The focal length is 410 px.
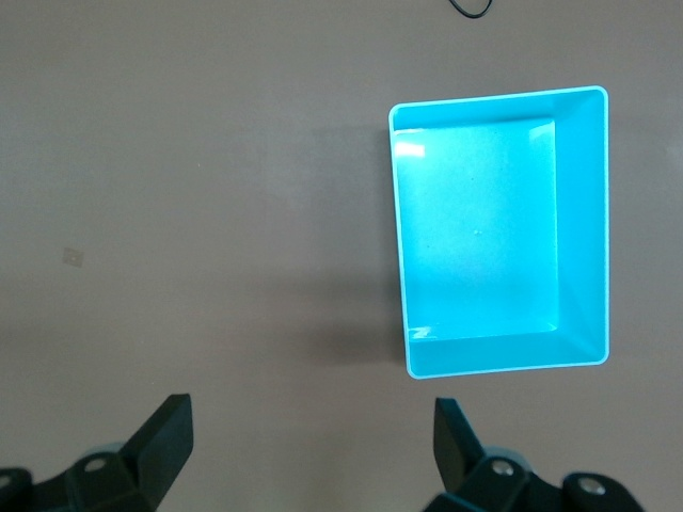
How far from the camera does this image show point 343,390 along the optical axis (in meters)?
0.60

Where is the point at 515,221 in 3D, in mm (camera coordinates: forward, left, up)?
(565, -236, 50)

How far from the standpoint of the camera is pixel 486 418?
0.60m

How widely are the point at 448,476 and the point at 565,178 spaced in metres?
0.52

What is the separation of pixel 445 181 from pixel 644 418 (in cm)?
45.2

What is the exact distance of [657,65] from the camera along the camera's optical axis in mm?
537

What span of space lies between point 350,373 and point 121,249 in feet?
1.22

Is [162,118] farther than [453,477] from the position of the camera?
Yes

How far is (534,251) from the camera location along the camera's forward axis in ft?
1.87

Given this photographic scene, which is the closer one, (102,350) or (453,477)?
(453,477)

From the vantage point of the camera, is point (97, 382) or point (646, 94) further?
point (97, 382)

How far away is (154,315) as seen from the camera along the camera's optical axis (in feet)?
1.94

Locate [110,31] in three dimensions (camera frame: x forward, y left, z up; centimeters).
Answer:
(54.4, 31.1, 30.1)

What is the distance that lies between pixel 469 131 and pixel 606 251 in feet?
0.74

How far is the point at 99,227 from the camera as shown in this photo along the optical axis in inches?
22.69

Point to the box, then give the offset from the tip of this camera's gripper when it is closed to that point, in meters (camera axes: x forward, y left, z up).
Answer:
(491,235), offset (0.404, -0.214, 0.091)

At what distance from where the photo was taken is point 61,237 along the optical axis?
1.900ft

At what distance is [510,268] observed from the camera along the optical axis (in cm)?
57.3
